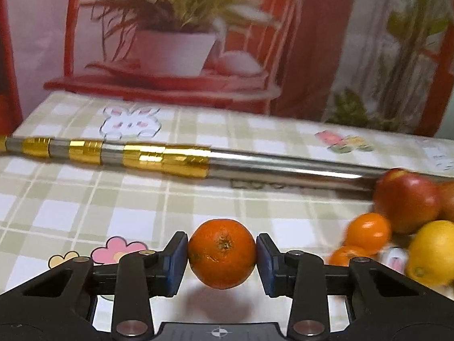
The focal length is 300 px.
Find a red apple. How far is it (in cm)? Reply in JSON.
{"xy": [407, 204], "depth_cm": 22.3}
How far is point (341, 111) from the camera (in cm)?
63.3
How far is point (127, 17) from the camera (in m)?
0.456
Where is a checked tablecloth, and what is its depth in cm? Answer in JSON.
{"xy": [37, 210], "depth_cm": 22.0}
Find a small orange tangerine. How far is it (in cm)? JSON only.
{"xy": [222, 253], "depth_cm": 13.7}
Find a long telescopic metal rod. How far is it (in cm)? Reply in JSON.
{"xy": [266, 168], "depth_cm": 27.5}
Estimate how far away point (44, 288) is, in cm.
7.4
